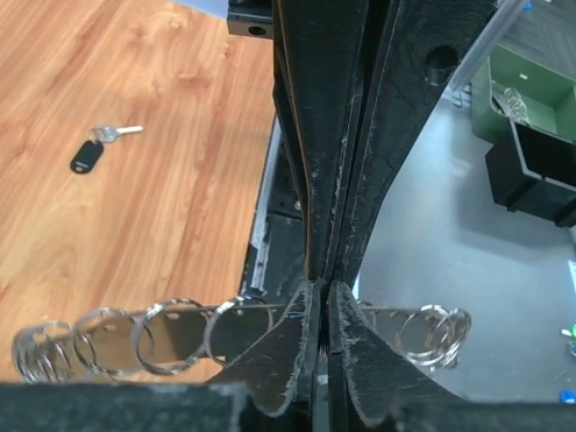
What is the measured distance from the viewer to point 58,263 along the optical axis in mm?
482

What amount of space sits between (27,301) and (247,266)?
0.206m

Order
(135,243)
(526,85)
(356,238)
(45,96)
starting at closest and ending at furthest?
1. (356,238)
2. (135,243)
3. (45,96)
4. (526,85)

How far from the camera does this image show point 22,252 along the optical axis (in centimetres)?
47.8

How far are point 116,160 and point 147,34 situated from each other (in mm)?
231

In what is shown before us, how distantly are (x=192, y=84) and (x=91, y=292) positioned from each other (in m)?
0.323

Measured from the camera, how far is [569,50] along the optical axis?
3251 mm

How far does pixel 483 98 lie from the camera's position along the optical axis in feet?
2.691

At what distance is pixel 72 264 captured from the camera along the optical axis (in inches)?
19.10

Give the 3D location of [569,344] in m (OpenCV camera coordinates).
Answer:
(0.365, 0.166, 0.618)

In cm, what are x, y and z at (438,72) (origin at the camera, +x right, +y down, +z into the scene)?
(3.5, -3.3, 11.4)

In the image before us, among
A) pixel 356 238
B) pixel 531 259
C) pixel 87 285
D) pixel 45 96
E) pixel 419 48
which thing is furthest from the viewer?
pixel 531 259

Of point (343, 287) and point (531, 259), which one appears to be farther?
point (531, 259)

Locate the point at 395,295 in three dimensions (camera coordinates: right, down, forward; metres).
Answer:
(0.125, 0.092, 0.578)

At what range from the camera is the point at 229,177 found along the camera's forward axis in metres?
0.607

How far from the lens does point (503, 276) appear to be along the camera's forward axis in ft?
2.136

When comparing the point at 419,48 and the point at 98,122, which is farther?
the point at 98,122

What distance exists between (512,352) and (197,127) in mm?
473

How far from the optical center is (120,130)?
0.593 m

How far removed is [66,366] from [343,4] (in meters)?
0.127

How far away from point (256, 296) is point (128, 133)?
0.822 ft

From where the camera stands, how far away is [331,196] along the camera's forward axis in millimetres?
134

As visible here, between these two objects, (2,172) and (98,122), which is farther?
(98,122)
